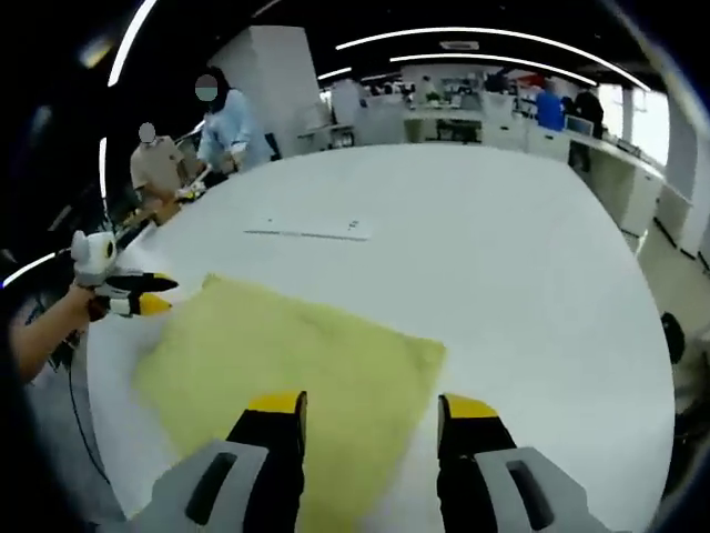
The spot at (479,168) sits 47 cm from the camera.
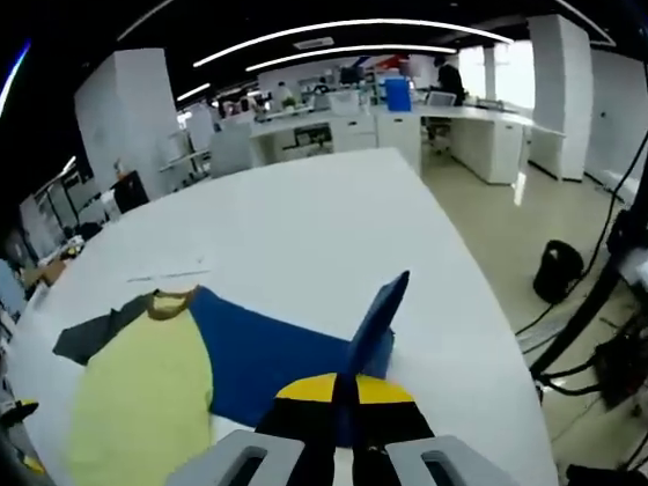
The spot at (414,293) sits 30 cm from the camera.
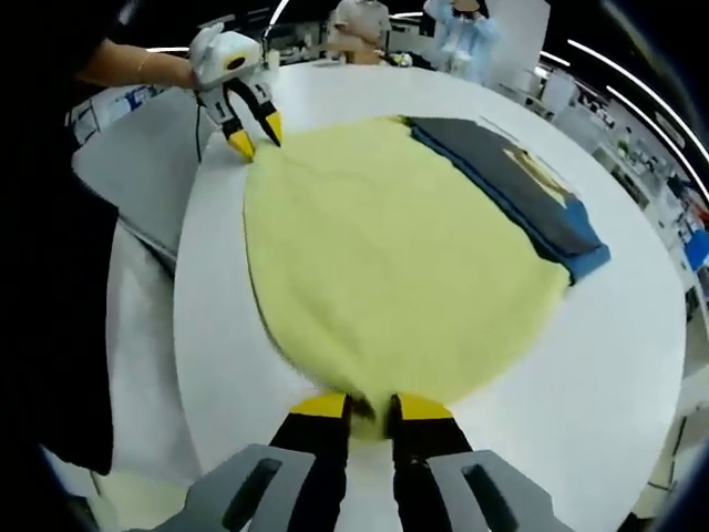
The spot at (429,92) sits 47 cm from the camera.
